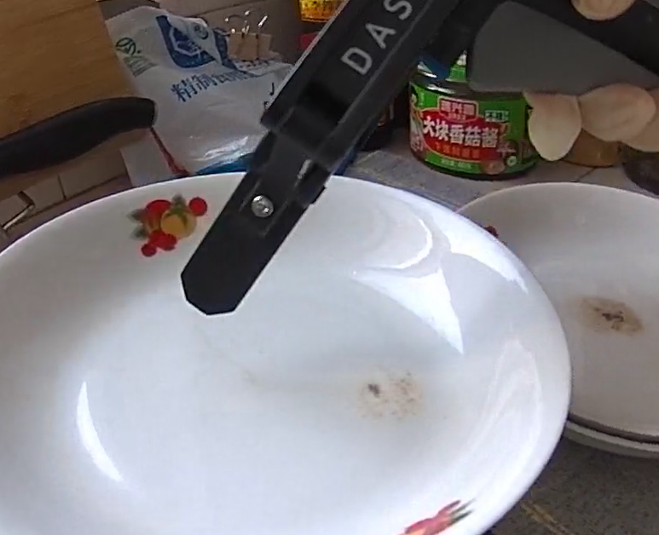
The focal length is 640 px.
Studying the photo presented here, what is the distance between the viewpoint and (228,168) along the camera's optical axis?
1.311 ft

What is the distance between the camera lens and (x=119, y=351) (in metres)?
0.193

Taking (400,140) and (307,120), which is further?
(400,140)

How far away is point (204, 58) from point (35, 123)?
0.128m

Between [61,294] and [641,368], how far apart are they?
23.9cm

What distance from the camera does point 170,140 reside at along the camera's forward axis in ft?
1.318

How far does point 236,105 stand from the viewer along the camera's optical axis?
405mm

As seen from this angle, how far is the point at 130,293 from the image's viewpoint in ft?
0.689

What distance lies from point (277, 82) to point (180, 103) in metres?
0.073

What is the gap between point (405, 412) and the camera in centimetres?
17.6

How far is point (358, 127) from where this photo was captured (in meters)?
0.131

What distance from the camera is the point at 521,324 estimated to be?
6.71 inches

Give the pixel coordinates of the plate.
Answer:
(243, 405)

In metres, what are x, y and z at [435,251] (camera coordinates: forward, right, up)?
(0.213, 0.036, 0.006)

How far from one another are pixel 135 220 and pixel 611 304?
22.5cm

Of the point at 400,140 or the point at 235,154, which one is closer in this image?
the point at 235,154

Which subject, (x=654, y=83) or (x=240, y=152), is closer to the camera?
(x=654, y=83)

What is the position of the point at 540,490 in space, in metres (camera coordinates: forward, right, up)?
(0.217, 0.081, -0.079)
